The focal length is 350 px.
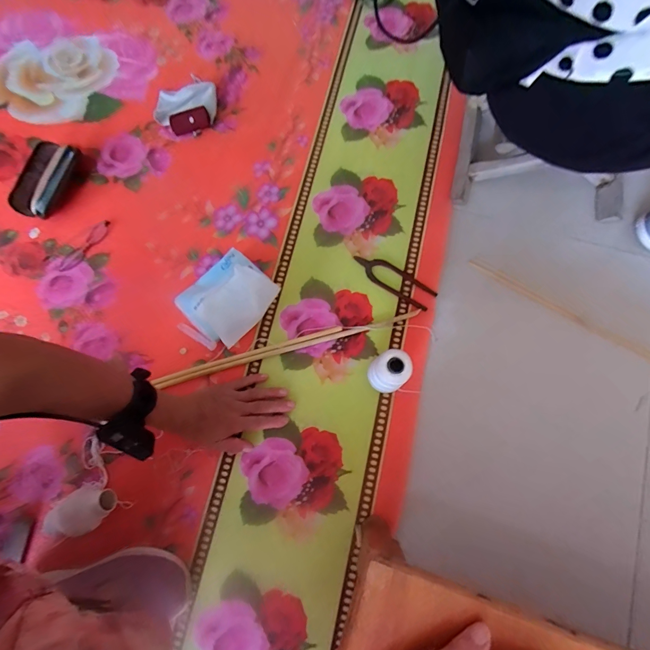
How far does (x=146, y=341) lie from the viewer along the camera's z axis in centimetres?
59.7

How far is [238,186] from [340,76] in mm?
318

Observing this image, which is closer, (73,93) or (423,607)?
(423,607)

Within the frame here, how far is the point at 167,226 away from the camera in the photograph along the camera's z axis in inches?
25.42

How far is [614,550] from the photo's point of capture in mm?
497

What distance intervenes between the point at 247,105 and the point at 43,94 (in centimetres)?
39.3

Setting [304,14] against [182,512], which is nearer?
[182,512]

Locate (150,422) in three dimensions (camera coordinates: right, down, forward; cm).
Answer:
(-24.2, 13.5, 48.6)

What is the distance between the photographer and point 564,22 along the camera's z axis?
345mm

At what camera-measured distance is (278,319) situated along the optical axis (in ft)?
1.962

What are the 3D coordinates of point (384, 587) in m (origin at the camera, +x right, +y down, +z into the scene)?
(0.051, 0.225, 0.302)

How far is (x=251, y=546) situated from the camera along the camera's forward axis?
51.3cm

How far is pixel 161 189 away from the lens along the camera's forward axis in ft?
2.158

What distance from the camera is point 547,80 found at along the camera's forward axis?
378 mm

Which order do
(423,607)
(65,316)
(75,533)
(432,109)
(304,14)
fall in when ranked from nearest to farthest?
(423,607)
(75,533)
(65,316)
(432,109)
(304,14)

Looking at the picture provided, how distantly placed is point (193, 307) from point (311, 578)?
435 millimetres

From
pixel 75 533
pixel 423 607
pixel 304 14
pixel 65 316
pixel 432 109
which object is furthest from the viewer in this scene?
pixel 304 14

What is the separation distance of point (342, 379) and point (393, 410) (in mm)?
92

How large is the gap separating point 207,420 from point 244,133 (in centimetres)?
54.9

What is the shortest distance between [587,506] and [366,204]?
1.963 ft

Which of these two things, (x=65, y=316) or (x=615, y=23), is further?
(x=65, y=316)

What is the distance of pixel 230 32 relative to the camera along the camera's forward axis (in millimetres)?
740

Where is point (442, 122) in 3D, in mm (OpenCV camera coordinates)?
(224, -386, 668)
